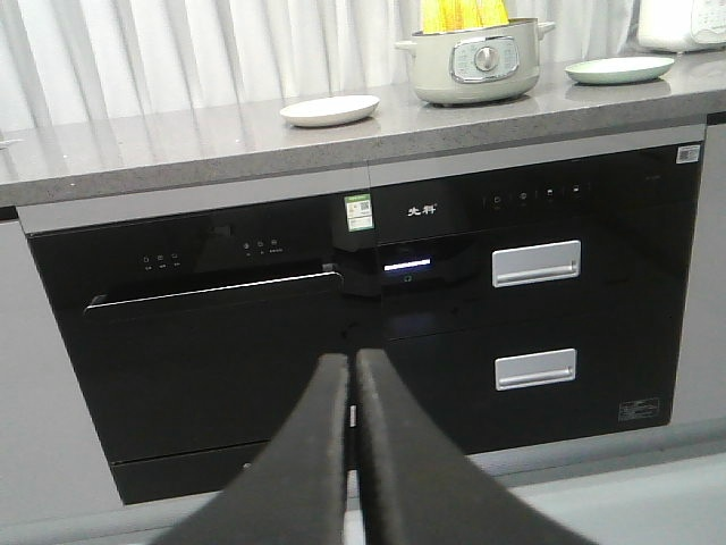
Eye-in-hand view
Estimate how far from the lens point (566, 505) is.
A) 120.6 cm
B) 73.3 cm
A) 120.6 cm
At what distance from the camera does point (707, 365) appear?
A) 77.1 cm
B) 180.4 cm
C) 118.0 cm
C) 118.0 cm
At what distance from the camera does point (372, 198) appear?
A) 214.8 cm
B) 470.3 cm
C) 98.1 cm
C) 98.1 cm
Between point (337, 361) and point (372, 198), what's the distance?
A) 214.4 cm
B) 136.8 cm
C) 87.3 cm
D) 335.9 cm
C) 87.3 cm
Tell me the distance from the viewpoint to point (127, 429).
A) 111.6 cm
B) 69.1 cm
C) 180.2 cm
A) 111.6 cm
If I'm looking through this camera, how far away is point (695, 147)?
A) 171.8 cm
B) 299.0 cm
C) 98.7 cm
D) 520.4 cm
C) 98.7 cm
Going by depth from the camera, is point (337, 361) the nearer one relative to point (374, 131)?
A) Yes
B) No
A) Yes
